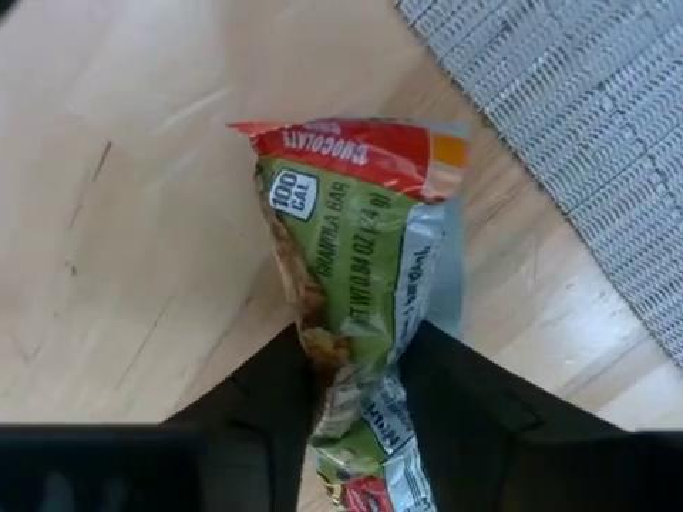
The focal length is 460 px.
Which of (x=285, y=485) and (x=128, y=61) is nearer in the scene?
(x=285, y=485)

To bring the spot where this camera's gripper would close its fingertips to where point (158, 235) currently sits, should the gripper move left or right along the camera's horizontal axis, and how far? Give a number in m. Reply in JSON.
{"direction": "left", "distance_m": 0.049}

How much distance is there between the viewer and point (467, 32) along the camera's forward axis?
99mm

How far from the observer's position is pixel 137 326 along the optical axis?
120mm

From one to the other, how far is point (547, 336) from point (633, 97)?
0.067 meters

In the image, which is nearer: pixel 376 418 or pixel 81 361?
pixel 376 418

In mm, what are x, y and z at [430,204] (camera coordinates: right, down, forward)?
(15, -9, 78)

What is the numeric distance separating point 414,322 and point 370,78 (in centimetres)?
5.3

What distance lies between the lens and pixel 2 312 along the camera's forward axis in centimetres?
11.4

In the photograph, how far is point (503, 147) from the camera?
0.363ft

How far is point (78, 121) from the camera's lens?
9.7 centimetres

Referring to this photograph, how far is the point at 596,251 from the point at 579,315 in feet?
0.067

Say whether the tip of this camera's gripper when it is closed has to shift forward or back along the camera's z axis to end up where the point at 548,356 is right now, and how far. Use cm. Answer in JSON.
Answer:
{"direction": "forward", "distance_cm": 3.2}

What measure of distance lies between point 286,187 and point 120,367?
82 mm

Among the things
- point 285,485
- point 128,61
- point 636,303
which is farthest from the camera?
point 636,303

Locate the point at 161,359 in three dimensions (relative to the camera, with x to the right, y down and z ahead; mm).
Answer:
(-50, 29, 125)

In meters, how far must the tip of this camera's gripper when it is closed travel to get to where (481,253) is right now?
0.040

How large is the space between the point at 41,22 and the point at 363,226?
76mm

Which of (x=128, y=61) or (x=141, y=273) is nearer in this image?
(x=128, y=61)

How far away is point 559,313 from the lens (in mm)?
135

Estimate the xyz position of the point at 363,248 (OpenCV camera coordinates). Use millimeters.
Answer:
(4, -1, 79)

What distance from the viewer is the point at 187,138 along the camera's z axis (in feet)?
0.332

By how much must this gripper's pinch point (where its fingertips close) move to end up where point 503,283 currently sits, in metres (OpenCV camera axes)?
(0.039, -0.012, 0.018)

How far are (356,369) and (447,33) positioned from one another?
7.2 centimetres

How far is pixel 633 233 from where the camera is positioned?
126mm

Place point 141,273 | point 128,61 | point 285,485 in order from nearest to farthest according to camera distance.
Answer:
point 285,485, point 128,61, point 141,273

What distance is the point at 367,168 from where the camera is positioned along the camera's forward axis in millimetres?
77
